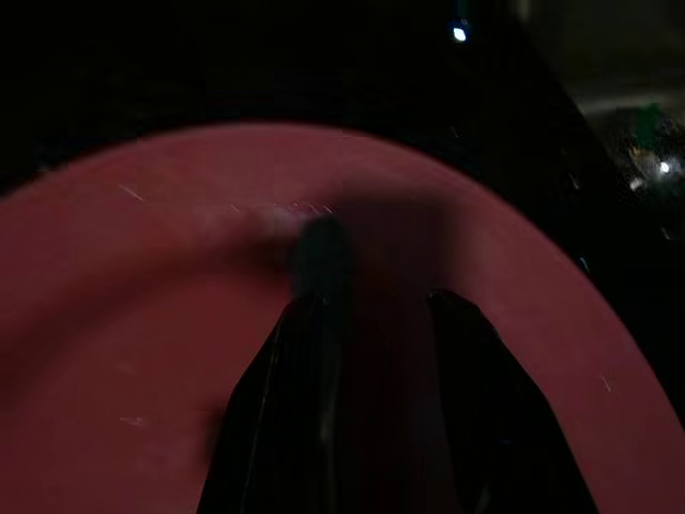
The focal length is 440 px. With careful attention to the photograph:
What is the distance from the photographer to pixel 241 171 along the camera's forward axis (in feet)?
0.453

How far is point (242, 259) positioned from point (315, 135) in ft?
0.152

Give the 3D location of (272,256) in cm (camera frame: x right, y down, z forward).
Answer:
(-2.3, 0.1, 14.2)

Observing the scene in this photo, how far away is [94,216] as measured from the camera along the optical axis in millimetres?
128

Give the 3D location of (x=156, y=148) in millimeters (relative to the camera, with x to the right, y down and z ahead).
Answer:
(-57, -32, 133)

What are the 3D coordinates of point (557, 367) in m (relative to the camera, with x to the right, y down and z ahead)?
(0.063, 0.033, 0.126)

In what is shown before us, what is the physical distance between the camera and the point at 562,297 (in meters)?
0.130

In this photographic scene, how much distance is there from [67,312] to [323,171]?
0.086m

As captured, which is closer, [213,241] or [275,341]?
[275,341]

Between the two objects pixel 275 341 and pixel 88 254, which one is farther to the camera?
pixel 88 254

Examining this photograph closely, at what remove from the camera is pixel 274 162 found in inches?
5.49

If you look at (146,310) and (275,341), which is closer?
(275,341)

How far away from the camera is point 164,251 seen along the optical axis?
5.29 inches

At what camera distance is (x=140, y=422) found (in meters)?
0.122

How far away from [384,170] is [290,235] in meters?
0.037

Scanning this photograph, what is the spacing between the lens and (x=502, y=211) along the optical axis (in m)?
0.141

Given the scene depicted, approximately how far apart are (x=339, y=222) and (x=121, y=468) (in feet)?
0.304

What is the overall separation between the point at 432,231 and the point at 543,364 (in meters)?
0.052

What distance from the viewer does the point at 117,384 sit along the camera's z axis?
0.125m

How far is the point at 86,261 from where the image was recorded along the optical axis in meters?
0.127
